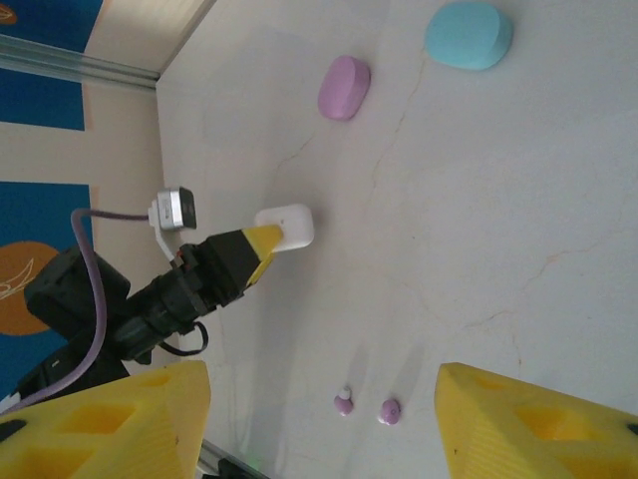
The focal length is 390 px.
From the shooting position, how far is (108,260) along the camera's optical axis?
764mm

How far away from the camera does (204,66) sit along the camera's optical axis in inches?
25.07

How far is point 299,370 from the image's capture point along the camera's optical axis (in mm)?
470

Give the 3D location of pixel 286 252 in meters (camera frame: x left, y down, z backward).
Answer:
(0.036, 0.018, -0.480)

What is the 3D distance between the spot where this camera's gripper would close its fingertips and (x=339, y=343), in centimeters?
32.9

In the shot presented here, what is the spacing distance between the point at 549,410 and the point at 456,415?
0.018 metres

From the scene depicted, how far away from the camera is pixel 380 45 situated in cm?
35.5

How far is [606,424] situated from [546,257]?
0.724 ft

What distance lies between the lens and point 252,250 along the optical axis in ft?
1.206

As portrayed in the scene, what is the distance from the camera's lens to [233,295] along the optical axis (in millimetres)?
371

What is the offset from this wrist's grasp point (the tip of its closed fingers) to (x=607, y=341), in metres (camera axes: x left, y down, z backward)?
(-0.173, 0.028, -0.138)

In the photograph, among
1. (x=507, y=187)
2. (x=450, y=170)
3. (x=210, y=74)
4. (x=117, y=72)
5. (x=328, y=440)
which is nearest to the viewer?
(x=507, y=187)

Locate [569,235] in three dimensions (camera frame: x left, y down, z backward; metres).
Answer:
(-0.161, -0.002, -0.245)

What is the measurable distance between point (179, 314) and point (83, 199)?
1.749ft

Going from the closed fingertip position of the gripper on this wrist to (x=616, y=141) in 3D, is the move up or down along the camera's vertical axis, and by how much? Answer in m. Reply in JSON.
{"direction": "up", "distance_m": 0.090}

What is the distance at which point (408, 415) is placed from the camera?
34.8cm

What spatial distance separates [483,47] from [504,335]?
0.655ft

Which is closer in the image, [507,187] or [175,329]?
[507,187]

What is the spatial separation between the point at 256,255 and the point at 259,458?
13.72 inches

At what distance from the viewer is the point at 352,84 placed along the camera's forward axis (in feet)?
1.153

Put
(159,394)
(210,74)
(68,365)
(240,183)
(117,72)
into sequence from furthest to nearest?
(117,72) > (210,74) > (240,183) > (68,365) > (159,394)

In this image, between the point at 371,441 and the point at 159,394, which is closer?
the point at 159,394

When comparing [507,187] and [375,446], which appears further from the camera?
[375,446]

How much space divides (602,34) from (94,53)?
832 mm

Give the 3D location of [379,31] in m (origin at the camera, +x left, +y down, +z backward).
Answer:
(-0.058, -0.189, -0.356)

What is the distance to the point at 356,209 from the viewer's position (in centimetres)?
38.7

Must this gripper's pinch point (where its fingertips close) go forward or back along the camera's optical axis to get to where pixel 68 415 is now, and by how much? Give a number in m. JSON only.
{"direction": "back", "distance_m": 0.028}
